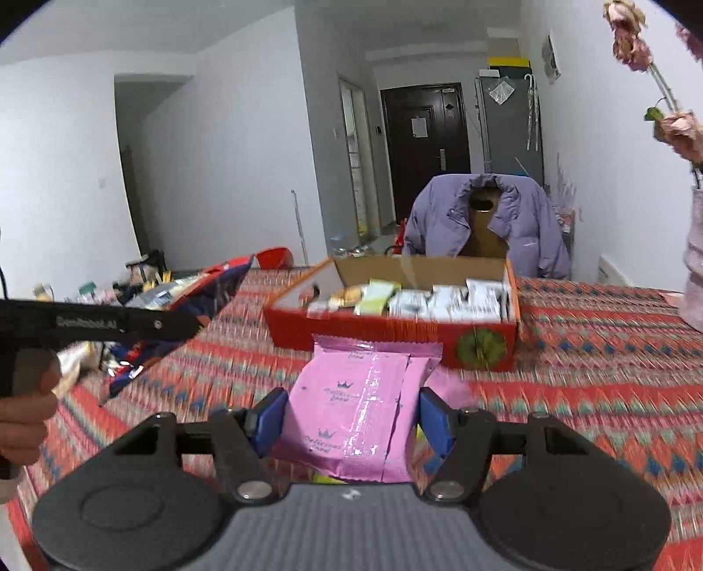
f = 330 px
Operator: Is the cardboard box @ (395, 327) or the spot at pixel (383, 222) the nearer one?
Robot: the cardboard box @ (395, 327)
Operator: Please compute the straight-line distance between the cardboard box @ (395, 327) and the desk @ (593, 387). No need to be exact. Spell it out.
Robot: twenty-four centimetres
Operator: How far is the jacket-draped chair @ (487, 224) to the spot at pixel (494, 470)? No need to be exact. Spell it out.
Robot: one hundred seven centimetres
Operator: Nearer to camera: the spot at pixel (153, 269), or the desk @ (593, 387)?
Robot: the desk @ (593, 387)
Operator: Tell me the distance between the camera and the spot at pixel (393, 106). No need to be exact. Spell it out.
Robot: three hundred ninety-five centimetres
Operator: Checking: how far is the jacket-draped chair @ (487, 224) from my camera right now? No need to be exact. Spell it out.
Robot: one hundred eleven centimetres
